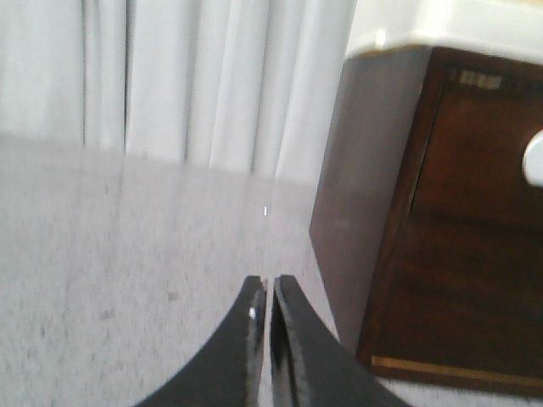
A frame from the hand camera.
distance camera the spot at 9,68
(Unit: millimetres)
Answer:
750 millimetres
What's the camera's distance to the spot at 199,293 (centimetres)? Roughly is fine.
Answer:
36 centimetres
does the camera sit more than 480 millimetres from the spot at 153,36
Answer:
yes
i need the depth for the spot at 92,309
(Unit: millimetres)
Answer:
312 millimetres
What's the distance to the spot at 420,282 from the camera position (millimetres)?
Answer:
270 millimetres
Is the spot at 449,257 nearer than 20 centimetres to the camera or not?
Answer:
no
